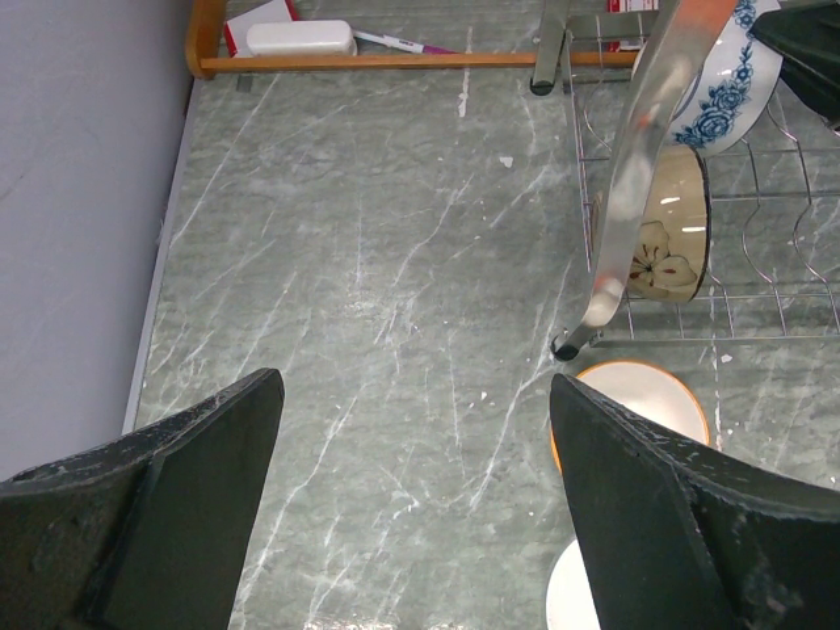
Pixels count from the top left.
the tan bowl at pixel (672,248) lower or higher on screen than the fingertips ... Higher.
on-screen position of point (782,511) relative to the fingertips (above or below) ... Below.
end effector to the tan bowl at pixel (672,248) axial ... 0.165m.
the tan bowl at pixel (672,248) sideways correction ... 0.159m right.
